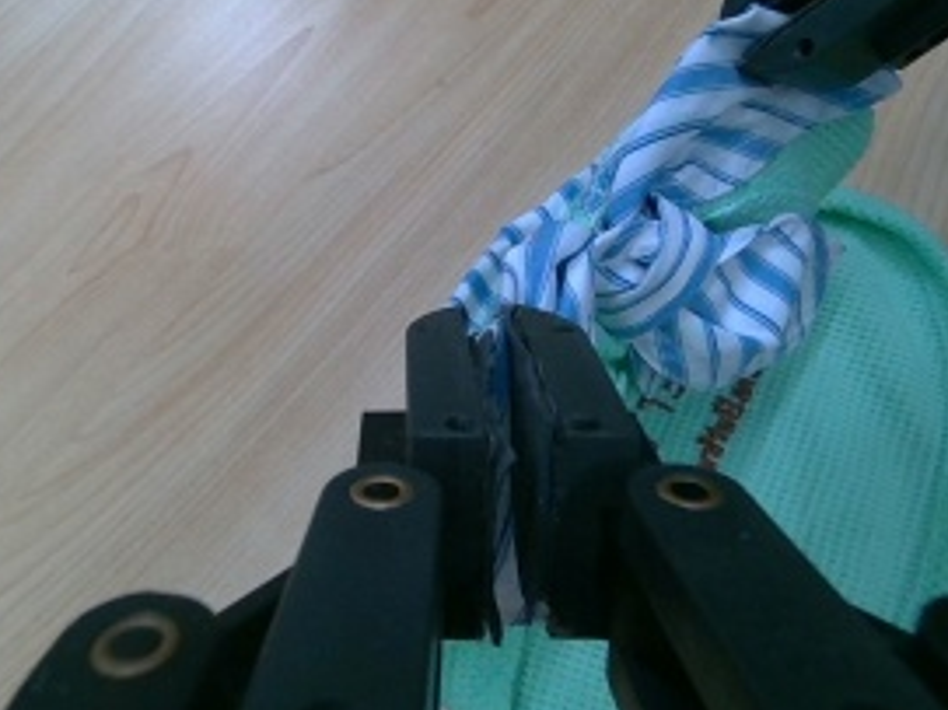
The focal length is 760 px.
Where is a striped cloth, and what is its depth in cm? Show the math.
Location: (694, 292)
Edges: (622, 138), (806, 325)
Size in the image = √((806 − 622)² + (325 − 138)²) = 262 px
Real size ≈ 5.2 cm
Depth = focal length × real size / size in the image = 760 × 5.2 / 262 = 15.1 cm
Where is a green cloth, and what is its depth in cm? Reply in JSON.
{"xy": [858, 435], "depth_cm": 19.5}
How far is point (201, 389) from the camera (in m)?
0.230
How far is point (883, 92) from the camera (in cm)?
13.5
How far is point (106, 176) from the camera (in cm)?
27.4
